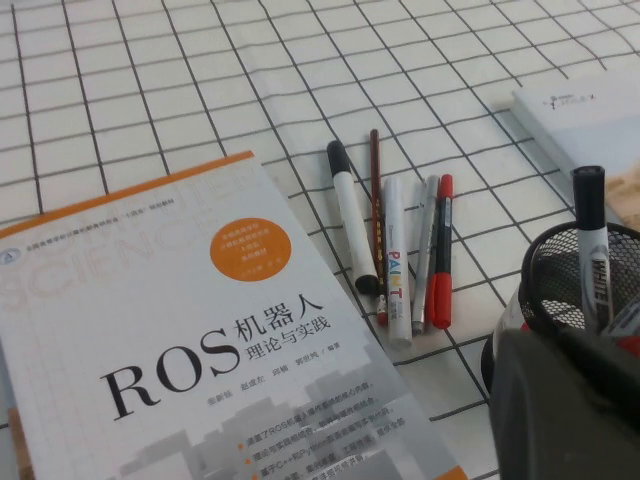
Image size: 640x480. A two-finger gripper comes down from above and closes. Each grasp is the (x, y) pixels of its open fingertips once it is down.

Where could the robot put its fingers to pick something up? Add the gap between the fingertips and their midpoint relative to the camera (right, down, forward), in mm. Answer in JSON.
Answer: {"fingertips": [[337, 238], [458, 233]], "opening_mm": 90, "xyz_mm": [62, -9, 444]}

